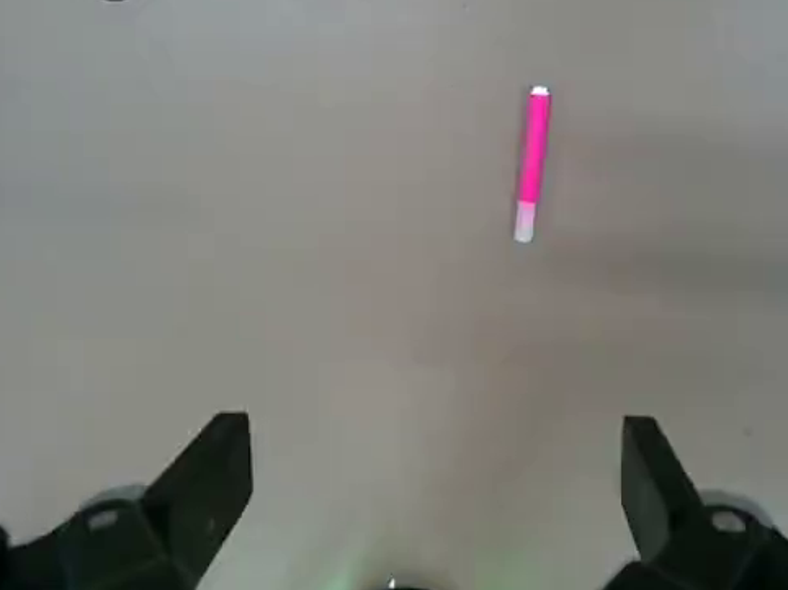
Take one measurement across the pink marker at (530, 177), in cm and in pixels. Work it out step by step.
Actual span ≈ 13.5 cm
Opposite edges: (523, 243), (541, 85)
Span in pixels = √((541 - 523)² + (243 - 85)²) = 159 px
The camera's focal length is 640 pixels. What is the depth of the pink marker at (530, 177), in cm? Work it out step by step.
Depth = focal length · actual span / span in pixels = 640 · 13.5 / 159 = 54.3 cm
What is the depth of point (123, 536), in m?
0.092
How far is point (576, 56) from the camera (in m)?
0.521
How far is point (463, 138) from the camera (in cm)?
54.2
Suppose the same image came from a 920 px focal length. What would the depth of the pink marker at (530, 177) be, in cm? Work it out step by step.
Depth = focal length · actual span / span in pixels = 920 · 13.5 / 159 = 78.1 cm
